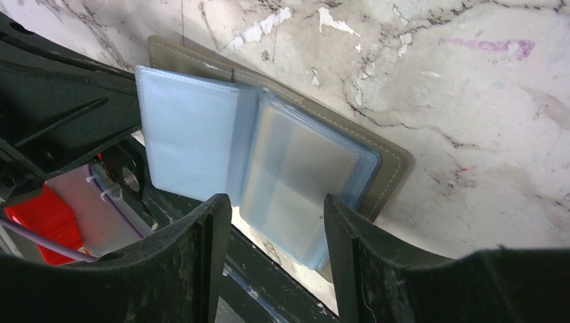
<question>From the camera, how far is the surface at (315, 198)? Use metres. No need to be exact.</question>
<answer>0.16 m.</answer>
<question>The surface at (421, 235): less than 0.08 m from camera? Reply YES or NO.</question>
<answer>NO.</answer>
<question>How far off is the surface at (253, 180) from the surface at (279, 82)? Use metres. No need to be exact.</question>
<answer>0.06 m.</answer>
<question>Which has the larger depth value, the surface at (253, 180) or the surface at (318, 161)?</question>
<answer>The surface at (253, 180).</answer>
